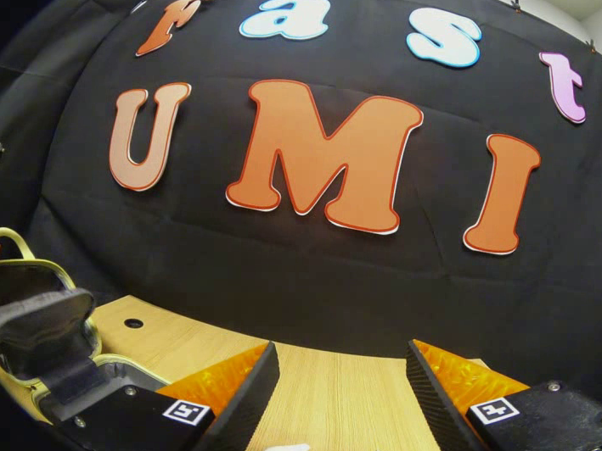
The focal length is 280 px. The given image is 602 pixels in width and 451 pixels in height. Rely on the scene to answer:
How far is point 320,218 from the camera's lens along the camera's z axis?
572 mm

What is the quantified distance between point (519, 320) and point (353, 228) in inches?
22.41

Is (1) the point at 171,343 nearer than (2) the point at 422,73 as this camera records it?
No

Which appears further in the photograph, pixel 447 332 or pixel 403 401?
pixel 447 332

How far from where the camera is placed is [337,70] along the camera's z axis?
528mm

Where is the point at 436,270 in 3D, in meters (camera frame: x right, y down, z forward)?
(0.299, 0.115, 0.555)

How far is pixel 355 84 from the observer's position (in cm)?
52.4

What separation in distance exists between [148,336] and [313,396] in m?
0.436

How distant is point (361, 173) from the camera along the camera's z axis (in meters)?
0.537

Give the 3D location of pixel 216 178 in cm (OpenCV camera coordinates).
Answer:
(-19.4, -11.9, 59.5)

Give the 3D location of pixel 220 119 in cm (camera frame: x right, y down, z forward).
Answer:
(-19.4, -27.3, 57.7)

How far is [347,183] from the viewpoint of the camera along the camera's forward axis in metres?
0.544

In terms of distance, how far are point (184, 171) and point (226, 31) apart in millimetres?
460

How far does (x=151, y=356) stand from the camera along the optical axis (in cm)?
50.1

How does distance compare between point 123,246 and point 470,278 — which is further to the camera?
point 123,246

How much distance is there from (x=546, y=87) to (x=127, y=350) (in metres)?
1.316

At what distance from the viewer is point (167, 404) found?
0.231ft

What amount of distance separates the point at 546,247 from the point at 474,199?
0.283 metres

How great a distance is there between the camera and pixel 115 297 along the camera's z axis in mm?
736

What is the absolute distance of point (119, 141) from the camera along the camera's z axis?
0.646m

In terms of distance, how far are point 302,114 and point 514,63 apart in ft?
1.973
